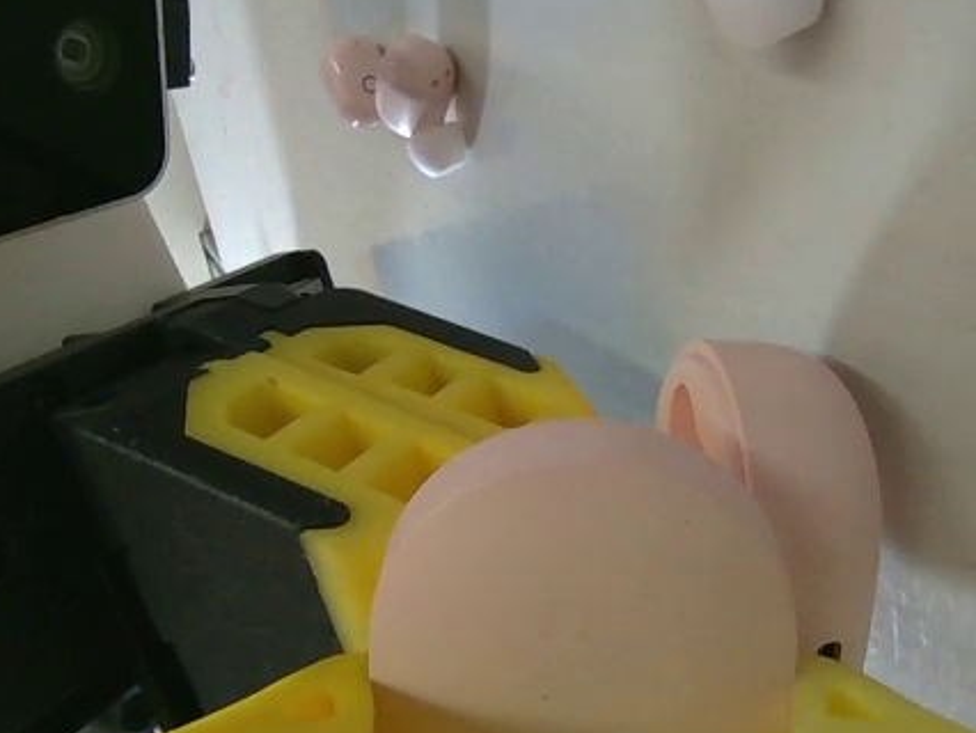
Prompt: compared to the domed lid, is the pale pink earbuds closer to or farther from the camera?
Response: farther

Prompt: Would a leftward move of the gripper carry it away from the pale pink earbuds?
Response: no

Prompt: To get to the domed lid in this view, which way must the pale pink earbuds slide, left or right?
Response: right

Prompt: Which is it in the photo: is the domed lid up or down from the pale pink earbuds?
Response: down

